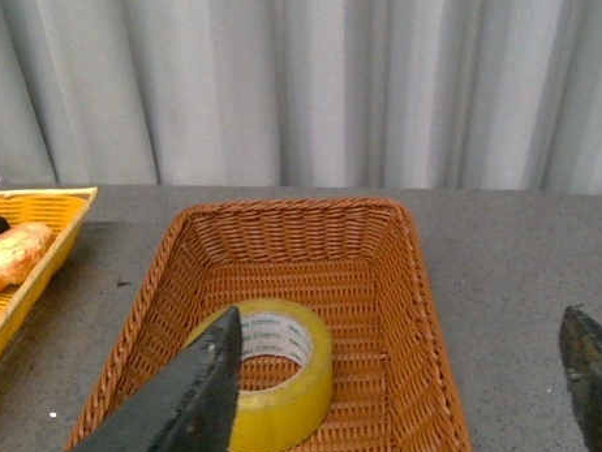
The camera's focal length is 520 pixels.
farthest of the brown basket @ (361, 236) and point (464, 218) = point (464, 218)
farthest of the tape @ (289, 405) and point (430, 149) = point (430, 149)
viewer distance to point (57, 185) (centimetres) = 77.1
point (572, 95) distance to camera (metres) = 0.654
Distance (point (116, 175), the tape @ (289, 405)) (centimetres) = 50.9
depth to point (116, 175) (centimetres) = 75.1
